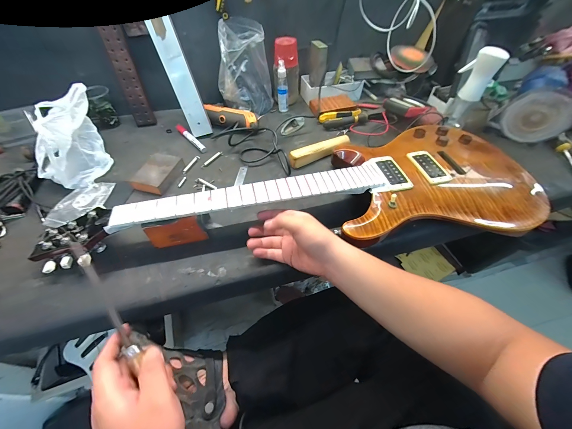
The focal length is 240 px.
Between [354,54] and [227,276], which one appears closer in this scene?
[227,276]

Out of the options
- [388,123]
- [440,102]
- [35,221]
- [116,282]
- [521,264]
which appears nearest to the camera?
[116,282]

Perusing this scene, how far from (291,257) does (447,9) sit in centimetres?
80.8

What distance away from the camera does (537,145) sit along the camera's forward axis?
0.61 m

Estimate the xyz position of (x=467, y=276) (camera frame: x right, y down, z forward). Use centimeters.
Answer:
(89.7, 30.5, 119.6)

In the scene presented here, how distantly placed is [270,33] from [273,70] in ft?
0.28

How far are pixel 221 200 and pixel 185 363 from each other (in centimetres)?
29.3

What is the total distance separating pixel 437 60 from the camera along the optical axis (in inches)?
29.20

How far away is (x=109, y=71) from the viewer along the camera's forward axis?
2.094 feet

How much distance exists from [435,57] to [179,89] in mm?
755

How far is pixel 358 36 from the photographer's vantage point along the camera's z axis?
2.223ft

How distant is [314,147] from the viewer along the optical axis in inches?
22.48

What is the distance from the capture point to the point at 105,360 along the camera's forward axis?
25.4 cm

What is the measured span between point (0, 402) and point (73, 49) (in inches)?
37.29

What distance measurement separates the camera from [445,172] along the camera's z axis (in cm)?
48.4

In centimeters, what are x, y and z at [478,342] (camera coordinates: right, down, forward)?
(23.9, 15.9, 30.0)

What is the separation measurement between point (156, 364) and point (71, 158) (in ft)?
1.66

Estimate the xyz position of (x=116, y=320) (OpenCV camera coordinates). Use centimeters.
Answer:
(-19.5, 12.3, 27.9)

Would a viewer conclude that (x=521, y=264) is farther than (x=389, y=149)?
Yes

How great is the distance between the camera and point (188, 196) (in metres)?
0.43

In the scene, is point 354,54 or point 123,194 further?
point 354,54

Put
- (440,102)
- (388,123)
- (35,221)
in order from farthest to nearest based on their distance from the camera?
(440,102) > (388,123) > (35,221)

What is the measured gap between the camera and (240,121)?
639mm
